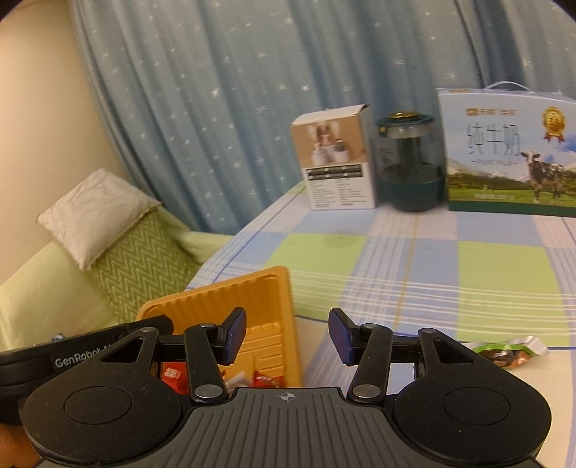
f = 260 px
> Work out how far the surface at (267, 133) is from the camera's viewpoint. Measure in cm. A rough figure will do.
77
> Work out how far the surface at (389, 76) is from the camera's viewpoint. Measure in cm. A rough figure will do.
54
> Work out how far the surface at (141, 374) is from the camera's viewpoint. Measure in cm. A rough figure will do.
6
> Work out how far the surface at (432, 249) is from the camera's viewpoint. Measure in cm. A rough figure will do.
35
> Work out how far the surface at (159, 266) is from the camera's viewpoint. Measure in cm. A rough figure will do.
99
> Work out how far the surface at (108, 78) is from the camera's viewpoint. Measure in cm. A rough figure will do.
87
